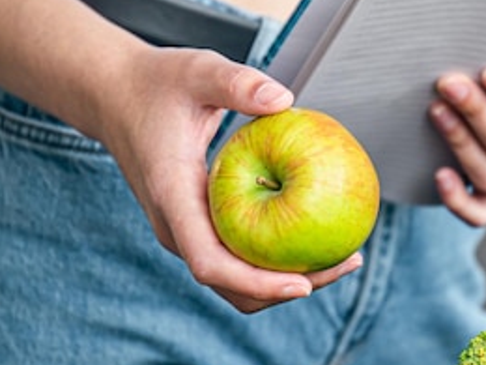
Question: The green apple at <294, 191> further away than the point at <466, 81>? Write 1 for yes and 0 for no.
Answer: 0

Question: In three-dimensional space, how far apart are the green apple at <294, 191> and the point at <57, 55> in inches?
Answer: About 7.2 inches

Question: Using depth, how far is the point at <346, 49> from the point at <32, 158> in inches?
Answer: About 9.8 inches

